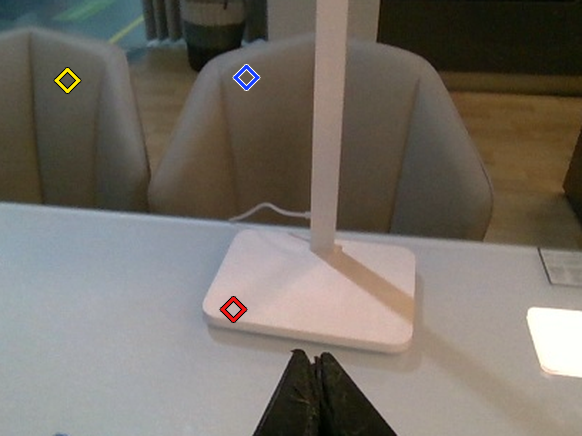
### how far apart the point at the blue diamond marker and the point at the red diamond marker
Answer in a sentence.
distance from the point at the blue diamond marker to the point at the red diamond marker is roughly 0.404 meters

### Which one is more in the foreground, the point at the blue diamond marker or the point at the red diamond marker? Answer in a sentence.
In this photo, of the point at the blue diamond marker and the point at the red diamond marker, the one closer to the camera is the point at the red diamond marker.

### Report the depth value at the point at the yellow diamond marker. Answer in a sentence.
In camera coordinates, the point at the yellow diamond marker has a depth of 0.914 meters.

